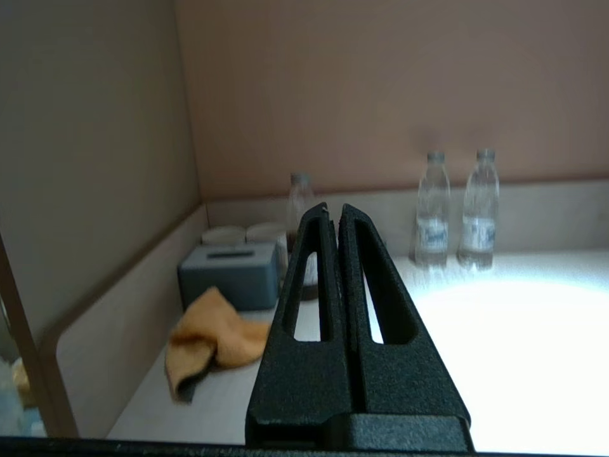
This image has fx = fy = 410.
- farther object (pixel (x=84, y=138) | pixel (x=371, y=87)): pixel (x=371, y=87)
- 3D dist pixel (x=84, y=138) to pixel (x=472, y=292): 65.5 cm
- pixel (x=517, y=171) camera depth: 85.2 cm
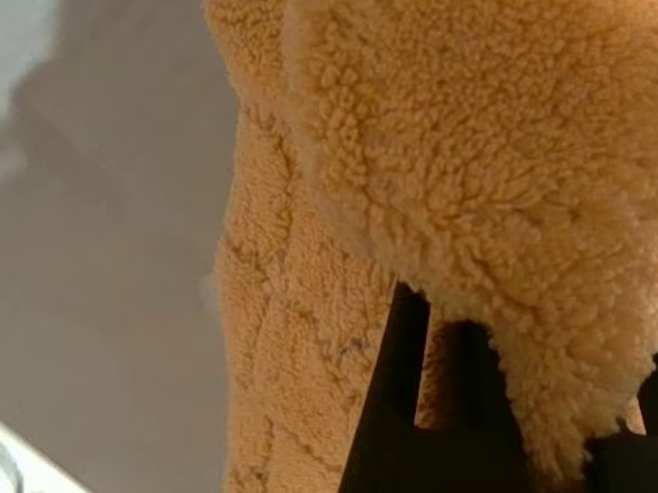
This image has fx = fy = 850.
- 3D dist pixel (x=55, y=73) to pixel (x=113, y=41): 1.7 cm
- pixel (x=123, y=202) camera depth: 22.8 cm
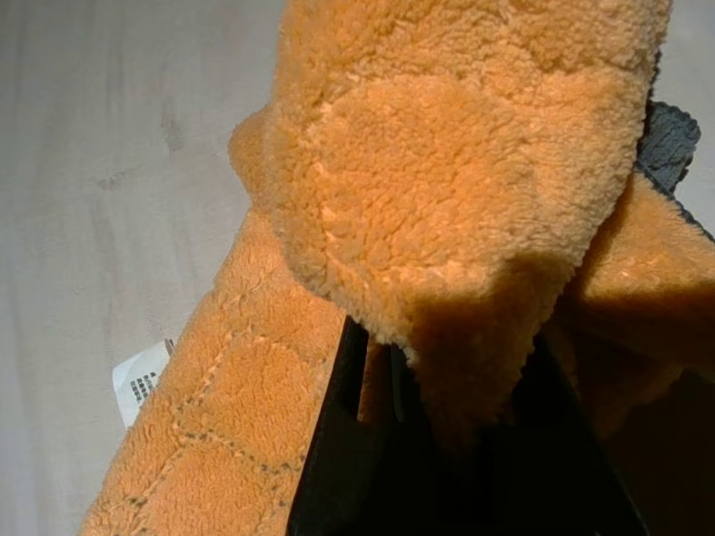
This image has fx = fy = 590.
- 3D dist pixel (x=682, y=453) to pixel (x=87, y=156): 21.0 cm
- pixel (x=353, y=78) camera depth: 9.0 cm
